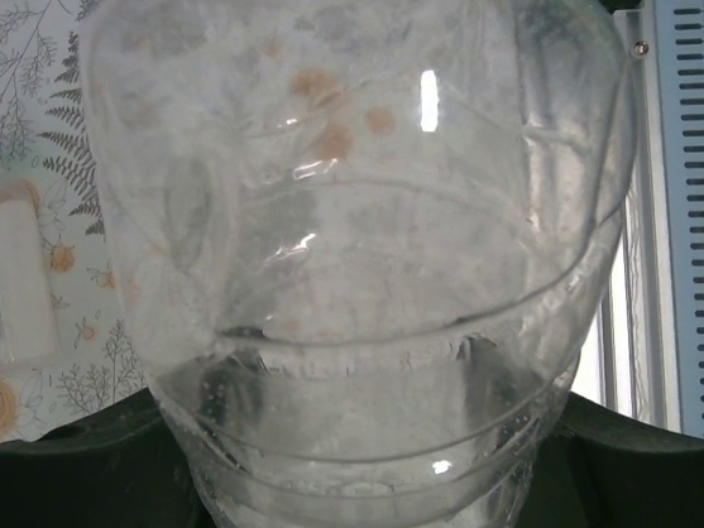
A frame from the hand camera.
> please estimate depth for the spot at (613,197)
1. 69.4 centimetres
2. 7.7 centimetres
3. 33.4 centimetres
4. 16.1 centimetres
3
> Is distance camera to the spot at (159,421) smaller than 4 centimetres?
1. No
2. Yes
1
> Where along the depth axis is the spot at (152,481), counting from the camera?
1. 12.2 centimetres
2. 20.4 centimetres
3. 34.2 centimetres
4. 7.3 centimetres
4
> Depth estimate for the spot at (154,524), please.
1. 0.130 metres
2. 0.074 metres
2
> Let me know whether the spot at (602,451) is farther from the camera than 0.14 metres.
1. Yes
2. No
2
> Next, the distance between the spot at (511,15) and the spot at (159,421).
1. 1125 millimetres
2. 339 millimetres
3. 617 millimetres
2
